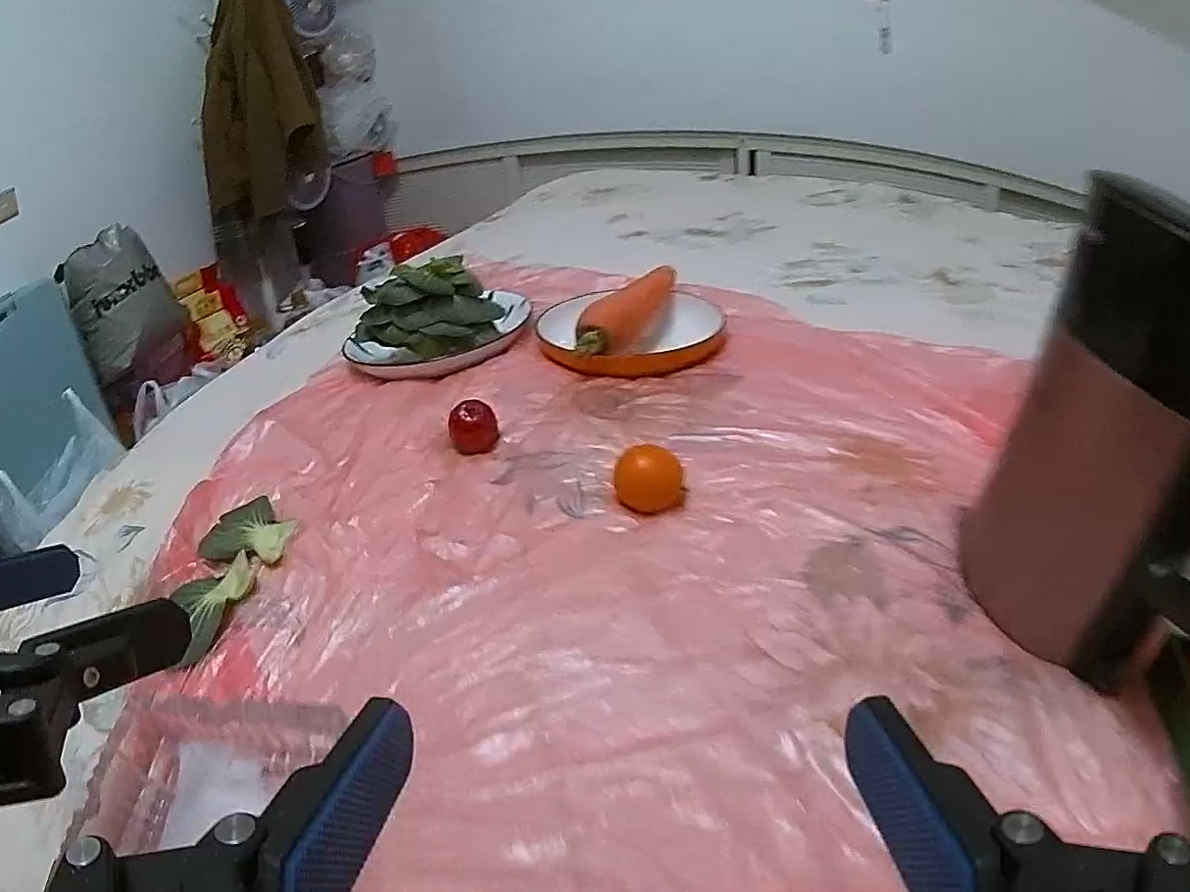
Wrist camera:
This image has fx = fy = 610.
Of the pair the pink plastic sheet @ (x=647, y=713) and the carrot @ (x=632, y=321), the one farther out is the carrot.
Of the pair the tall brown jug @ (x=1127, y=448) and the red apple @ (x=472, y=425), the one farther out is the red apple.
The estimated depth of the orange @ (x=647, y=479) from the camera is 34.1 centimetres.
